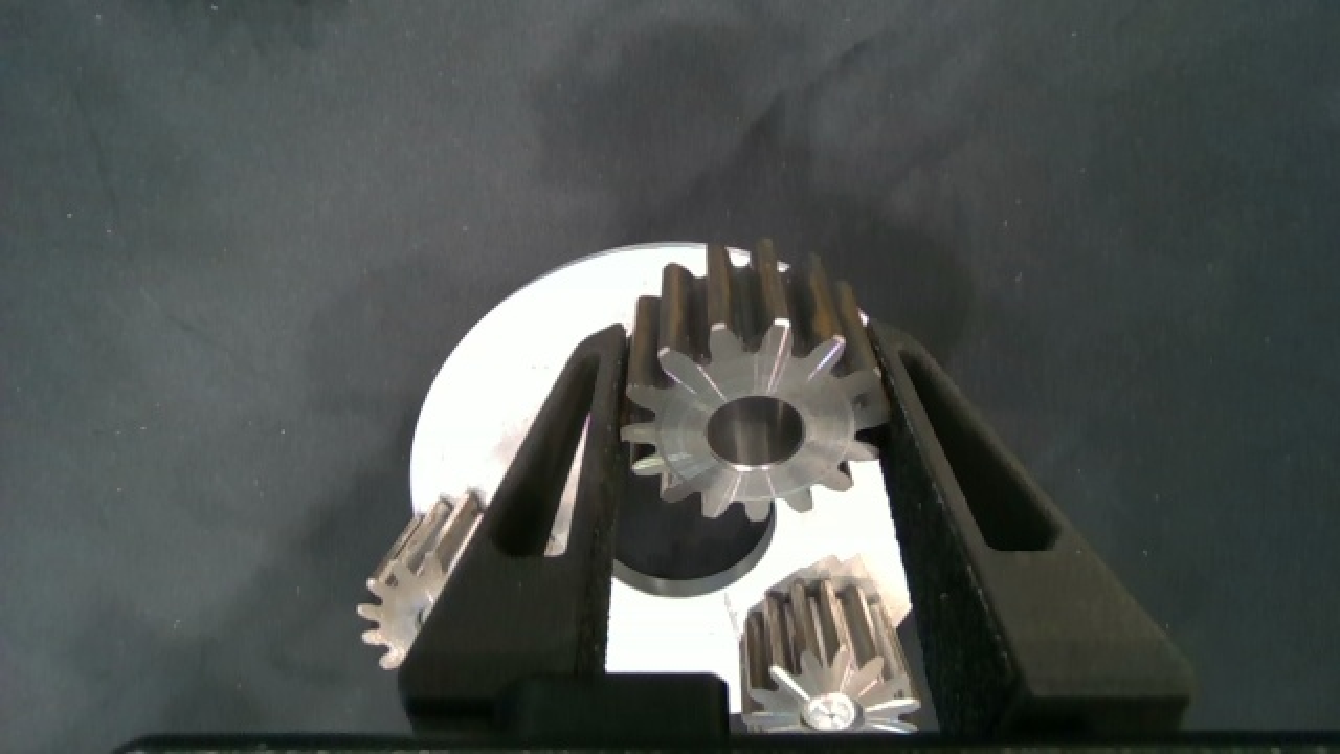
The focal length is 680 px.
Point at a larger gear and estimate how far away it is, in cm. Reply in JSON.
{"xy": [750, 363], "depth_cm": 9.8}
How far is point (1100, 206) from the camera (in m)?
0.148
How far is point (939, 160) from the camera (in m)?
0.146
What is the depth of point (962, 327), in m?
0.159
